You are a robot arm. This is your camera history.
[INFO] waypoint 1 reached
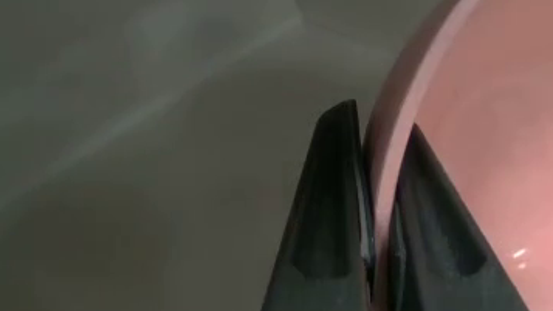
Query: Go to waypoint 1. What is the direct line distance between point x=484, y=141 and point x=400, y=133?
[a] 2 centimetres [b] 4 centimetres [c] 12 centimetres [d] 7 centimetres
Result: [d]
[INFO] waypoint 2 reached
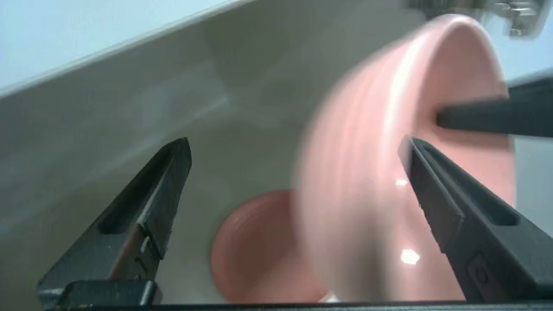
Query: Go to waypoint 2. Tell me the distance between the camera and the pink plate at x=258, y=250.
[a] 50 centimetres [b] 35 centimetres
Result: [b]
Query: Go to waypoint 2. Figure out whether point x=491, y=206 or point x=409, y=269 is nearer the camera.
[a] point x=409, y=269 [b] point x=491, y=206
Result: [b]
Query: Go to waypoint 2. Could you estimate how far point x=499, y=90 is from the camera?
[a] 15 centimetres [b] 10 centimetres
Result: [a]
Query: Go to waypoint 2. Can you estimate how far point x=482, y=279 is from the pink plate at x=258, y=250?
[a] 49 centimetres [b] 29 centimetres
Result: [b]
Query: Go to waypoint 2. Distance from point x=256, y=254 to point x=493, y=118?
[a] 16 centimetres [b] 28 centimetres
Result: [b]
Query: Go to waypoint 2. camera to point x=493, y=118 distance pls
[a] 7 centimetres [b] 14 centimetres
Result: [b]
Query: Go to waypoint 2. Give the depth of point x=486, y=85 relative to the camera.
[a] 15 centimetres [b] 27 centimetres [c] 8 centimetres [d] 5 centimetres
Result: [a]
